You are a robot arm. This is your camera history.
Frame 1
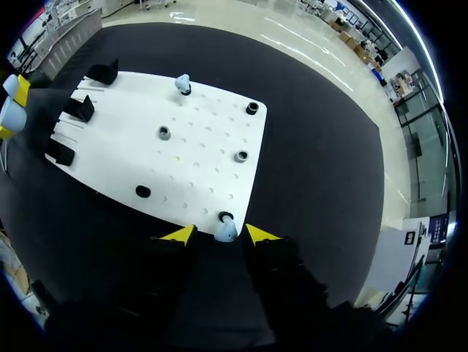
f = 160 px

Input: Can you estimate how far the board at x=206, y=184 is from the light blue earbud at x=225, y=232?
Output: around 53 mm
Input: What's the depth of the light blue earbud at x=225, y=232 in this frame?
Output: around 110 mm
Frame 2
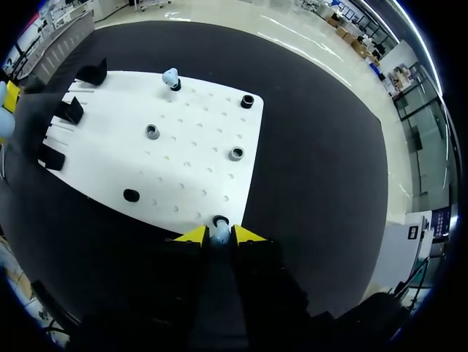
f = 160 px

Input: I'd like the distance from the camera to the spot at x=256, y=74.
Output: around 181 mm
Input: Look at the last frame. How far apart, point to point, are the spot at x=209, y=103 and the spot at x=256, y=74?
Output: around 90 mm
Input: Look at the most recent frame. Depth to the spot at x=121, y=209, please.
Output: around 117 mm
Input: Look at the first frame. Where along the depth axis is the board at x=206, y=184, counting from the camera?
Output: around 147 mm
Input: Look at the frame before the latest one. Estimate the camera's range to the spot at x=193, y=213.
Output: around 140 mm
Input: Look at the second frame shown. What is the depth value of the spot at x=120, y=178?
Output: around 121 mm
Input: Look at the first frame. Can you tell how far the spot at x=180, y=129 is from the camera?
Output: around 152 mm
